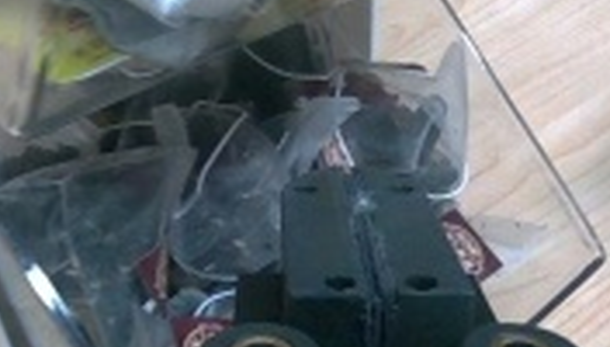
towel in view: No
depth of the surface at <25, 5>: 5.4in
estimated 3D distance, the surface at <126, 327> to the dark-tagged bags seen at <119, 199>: 1.1in
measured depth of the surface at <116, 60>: 5.3in
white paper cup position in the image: No white paper cup in view
